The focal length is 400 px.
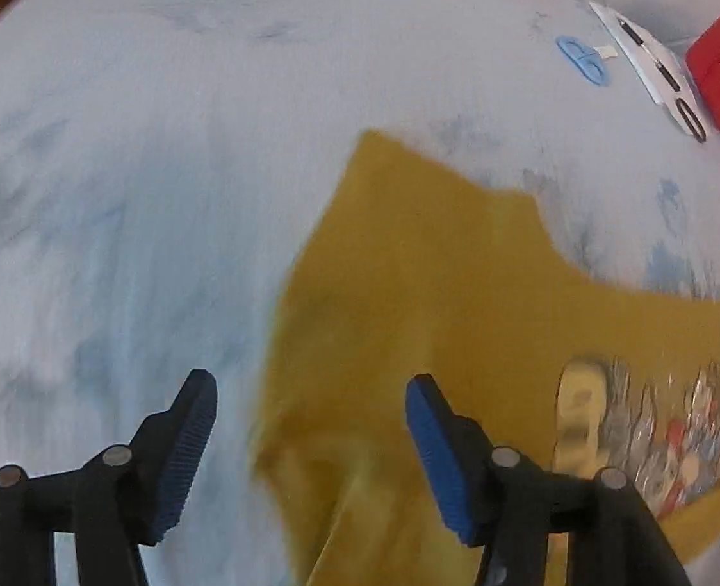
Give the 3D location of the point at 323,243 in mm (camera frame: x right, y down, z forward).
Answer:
(-20, -27, 212)

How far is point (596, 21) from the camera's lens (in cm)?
37.3

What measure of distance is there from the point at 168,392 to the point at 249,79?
0.21 meters

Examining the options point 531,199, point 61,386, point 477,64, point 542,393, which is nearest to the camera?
point 61,386

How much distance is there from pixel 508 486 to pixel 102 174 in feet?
0.83

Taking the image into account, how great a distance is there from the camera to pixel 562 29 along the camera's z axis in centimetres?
33.9

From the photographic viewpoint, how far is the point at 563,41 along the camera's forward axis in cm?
33.0

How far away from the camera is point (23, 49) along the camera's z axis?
20.2 centimetres

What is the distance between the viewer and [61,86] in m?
0.20

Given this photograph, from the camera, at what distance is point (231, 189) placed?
8.41 inches

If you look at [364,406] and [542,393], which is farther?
[542,393]

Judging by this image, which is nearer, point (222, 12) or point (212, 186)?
point (212, 186)

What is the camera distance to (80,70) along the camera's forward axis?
0.21m

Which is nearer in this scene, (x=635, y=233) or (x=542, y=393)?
(x=542, y=393)

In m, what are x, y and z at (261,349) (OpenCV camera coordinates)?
(-0.050, 0.029, 0.198)

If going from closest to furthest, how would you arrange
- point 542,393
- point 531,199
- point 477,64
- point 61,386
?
point 61,386, point 542,393, point 531,199, point 477,64

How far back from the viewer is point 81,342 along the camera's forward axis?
17.6 centimetres

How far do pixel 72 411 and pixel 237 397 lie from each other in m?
0.10

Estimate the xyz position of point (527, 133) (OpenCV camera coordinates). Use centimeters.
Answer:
(13.6, -12.3, 27.5)

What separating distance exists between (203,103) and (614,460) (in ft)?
1.25

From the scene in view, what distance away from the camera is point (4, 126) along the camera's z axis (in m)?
0.19

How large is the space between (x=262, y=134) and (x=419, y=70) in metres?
0.14

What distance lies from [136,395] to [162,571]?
0.10 meters
